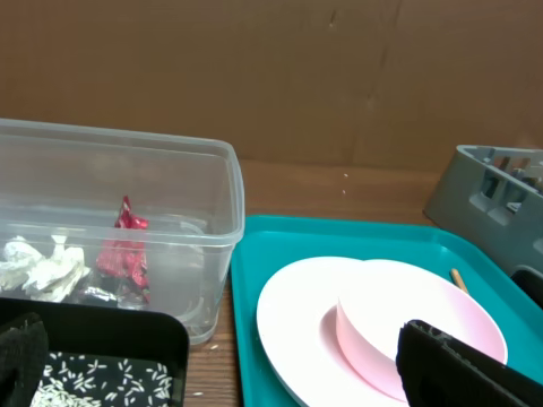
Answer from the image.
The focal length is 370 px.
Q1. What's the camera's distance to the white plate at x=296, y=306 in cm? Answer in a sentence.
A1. The white plate at x=296, y=306 sits about 32.2 cm away.

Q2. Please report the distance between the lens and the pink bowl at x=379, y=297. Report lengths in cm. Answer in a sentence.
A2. It's 33.2 cm away.

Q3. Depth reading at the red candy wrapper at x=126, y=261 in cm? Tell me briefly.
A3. Maybe 25.0 cm.

